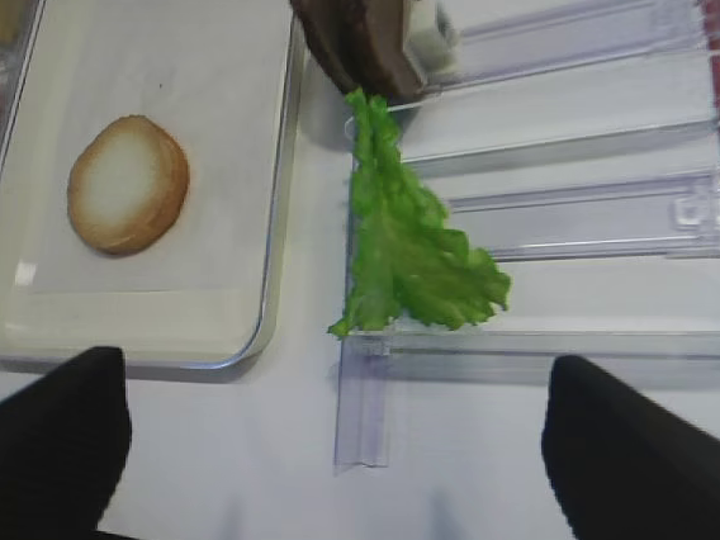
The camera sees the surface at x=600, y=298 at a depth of 279 millimeters.
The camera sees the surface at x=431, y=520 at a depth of 286 millimeters.
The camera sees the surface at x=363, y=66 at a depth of 297 millimeters.
